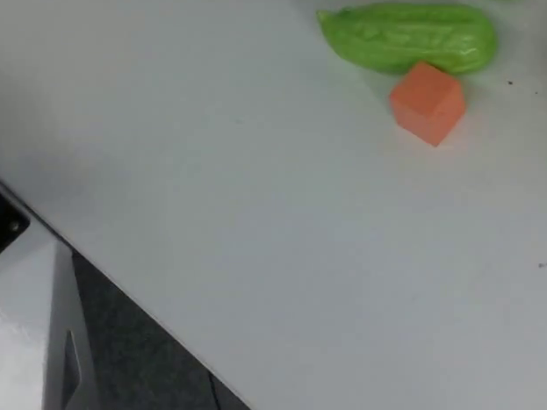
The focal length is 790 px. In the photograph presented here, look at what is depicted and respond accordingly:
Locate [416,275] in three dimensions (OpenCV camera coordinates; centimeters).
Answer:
(8.9, 4.4, 49.1)

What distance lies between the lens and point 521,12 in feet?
1.840

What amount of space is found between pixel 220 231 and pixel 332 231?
3.14 inches

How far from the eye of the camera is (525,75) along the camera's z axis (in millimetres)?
535

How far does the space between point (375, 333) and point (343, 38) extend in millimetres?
208

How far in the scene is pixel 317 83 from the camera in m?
0.587

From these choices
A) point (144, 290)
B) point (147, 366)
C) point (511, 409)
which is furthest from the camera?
point (147, 366)

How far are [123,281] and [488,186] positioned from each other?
10.04 inches

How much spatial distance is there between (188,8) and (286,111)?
5.86 inches

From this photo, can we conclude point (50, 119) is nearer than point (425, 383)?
No

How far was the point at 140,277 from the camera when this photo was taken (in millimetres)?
555

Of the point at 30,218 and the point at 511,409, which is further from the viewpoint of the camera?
the point at 30,218

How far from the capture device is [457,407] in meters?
0.445

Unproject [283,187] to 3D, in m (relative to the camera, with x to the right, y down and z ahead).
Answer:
(0.007, -0.012, 0.553)

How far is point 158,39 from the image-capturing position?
660mm

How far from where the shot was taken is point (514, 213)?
0.489 meters

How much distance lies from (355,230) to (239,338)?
0.333ft

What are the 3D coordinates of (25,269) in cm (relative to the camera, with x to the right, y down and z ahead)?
(-18.0, 4.7, 60.4)

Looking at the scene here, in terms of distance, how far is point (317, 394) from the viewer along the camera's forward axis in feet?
1.560

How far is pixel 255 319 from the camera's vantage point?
51.2 cm

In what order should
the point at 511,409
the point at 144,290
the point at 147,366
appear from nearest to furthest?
the point at 511,409, the point at 144,290, the point at 147,366

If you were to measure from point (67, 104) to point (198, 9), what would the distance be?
132 millimetres
